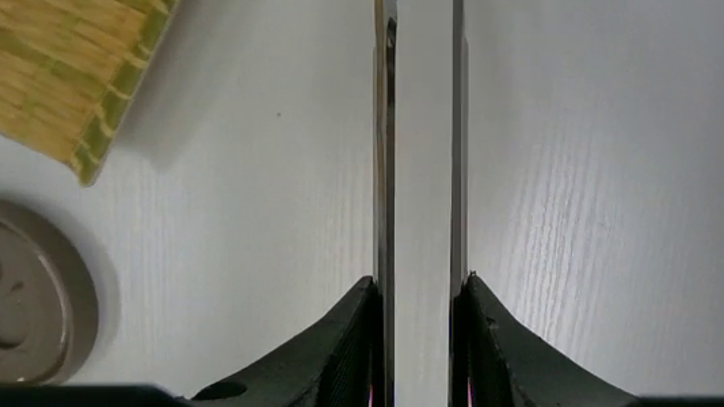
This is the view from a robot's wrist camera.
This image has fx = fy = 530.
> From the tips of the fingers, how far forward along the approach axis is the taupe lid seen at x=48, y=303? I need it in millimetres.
Measured along the approach axis, the fingertips are short of the taupe lid seen at x=48, y=303 by 66 millimetres.
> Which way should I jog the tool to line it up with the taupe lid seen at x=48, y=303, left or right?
To reach the taupe lid seen at x=48, y=303, the hand has to go left.
